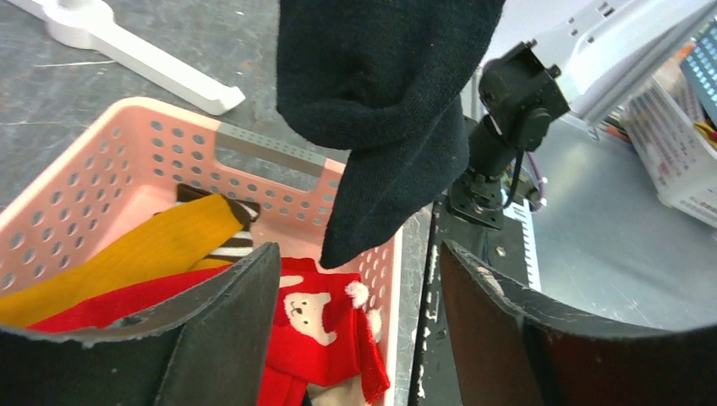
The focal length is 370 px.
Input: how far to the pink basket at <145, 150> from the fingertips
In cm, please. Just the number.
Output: 21.2
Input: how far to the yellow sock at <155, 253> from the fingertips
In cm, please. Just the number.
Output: 14.4
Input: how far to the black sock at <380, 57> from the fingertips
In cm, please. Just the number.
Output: 7.3
